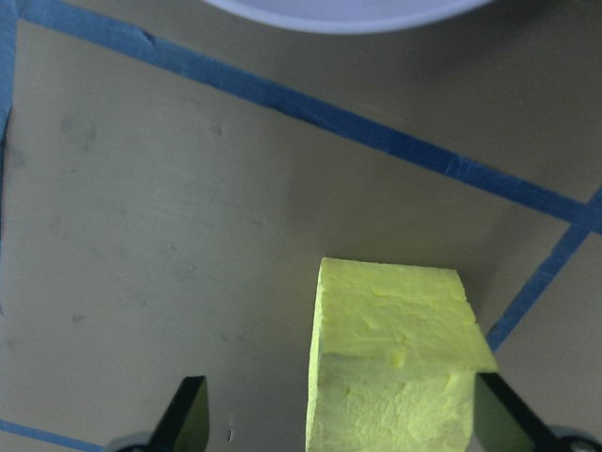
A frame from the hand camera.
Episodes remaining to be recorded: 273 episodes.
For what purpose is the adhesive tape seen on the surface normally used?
It is normally used to mark out areas or to mask surfaces.
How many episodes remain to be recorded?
273 episodes
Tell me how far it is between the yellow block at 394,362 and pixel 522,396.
13.0 cm
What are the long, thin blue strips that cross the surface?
They are strips of blue adhesive tape.
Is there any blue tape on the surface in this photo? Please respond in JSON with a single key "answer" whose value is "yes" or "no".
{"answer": "yes"}
